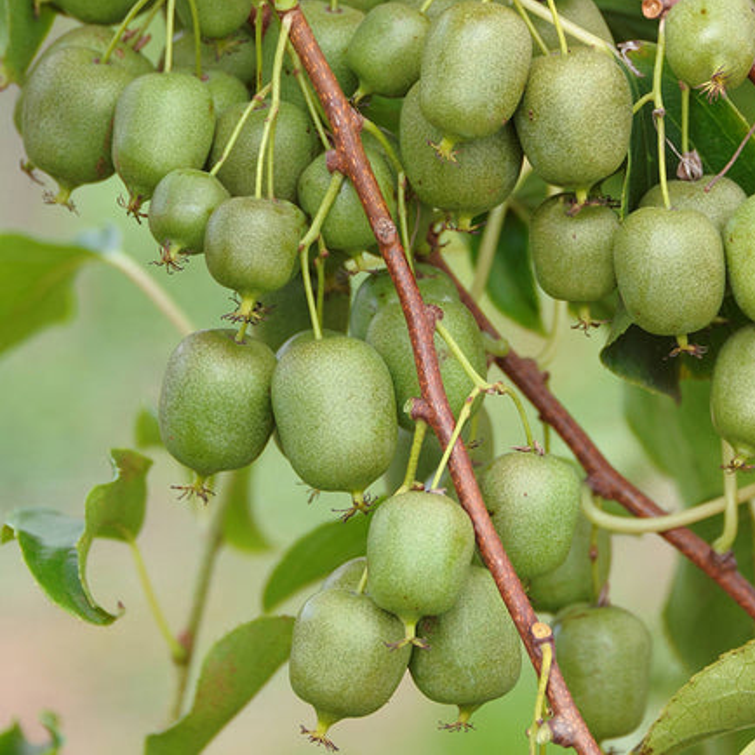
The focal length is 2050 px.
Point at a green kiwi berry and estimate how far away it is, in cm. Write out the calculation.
Position in the image: (216, 400)
Edge pixels: (206, 477), (227, 331)
Size in the image = √((227 - 206)² + (477 - 331)²) = 148 px
Actual size ≈ 2.5 cm
Depth = focal length · actual size / size in the image = 2050 · 2.5 / 148 = 34.6 cm
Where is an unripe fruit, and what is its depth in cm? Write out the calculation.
Position in the image: (334, 411)
Edge pixels: (308, 331), (359, 501)
Size in the image = √((359 - 308)² + (501 - 331)²) = 177 px
Actual size ≈ 2.9 cm
Depth = focal length · actual size / size in the image = 2050 · 2.9 / 177 = 33.6 cm
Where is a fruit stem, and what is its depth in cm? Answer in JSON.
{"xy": [681, 514], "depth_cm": 38.2}
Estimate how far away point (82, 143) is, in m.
0.368
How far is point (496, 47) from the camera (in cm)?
32.8
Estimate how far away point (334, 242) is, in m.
0.350
